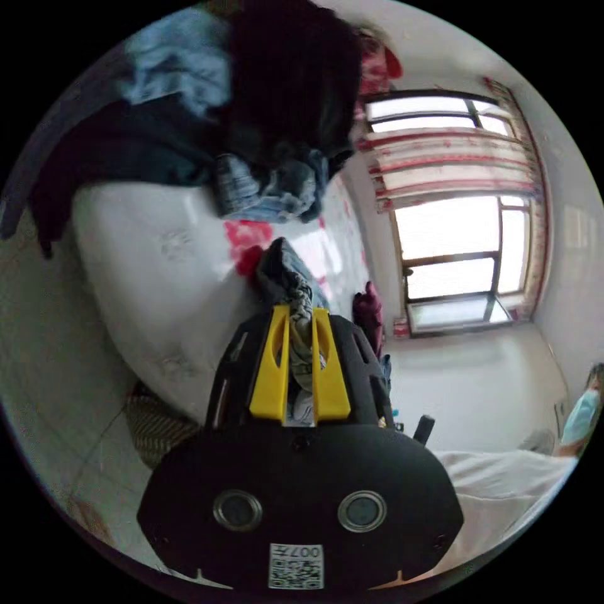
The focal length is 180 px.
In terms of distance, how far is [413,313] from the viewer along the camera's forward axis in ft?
6.913

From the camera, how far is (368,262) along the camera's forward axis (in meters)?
1.761

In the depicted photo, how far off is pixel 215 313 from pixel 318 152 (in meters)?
0.337

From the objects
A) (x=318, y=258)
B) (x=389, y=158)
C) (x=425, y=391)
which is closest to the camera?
(x=318, y=258)

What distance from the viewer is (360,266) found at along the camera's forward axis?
122.8cm

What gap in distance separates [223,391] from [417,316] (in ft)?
8.214

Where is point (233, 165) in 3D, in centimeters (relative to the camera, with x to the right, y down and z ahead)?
(-8.0, -16.4, 15.5)

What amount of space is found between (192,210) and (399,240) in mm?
2117

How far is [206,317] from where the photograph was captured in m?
0.161

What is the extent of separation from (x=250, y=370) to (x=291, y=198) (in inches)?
12.07

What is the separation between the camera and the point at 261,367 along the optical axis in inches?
3.03

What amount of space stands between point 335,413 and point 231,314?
0.166 m

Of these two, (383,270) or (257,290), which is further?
(383,270)

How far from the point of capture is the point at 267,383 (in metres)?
0.070

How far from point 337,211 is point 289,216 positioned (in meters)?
0.621

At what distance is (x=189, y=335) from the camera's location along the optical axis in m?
0.145

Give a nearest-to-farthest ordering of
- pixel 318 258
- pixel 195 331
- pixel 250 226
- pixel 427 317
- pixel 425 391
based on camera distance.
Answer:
1. pixel 195 331
2. pixel 250 226
3. pixel 318 258
4. pixel 425 391
5. pixel 427 317

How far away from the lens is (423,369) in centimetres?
172.0

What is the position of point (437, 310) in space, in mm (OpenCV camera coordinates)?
(1777, 37, 1963)

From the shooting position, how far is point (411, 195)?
48.45 inches

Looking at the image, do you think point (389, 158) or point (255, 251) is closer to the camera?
point (255, 251)

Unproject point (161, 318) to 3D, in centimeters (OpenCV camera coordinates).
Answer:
(-12.3, 0.9, 12.4)
